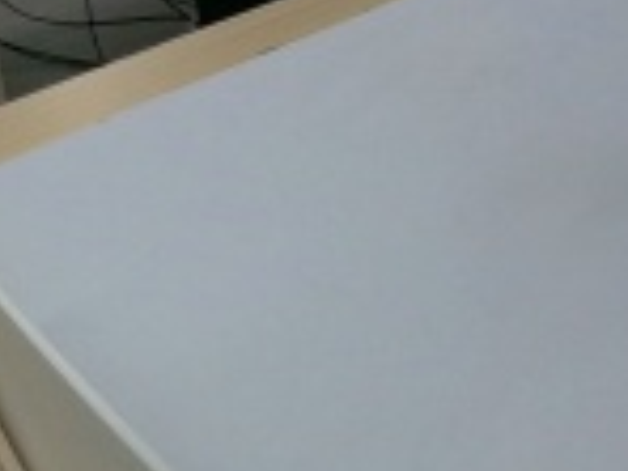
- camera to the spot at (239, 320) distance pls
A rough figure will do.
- 0.34 m
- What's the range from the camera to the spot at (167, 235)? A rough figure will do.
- 0.39 m
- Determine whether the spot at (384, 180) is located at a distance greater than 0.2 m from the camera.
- yes
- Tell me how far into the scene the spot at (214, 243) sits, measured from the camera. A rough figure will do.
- 0.39 m
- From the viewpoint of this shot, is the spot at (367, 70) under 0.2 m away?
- no
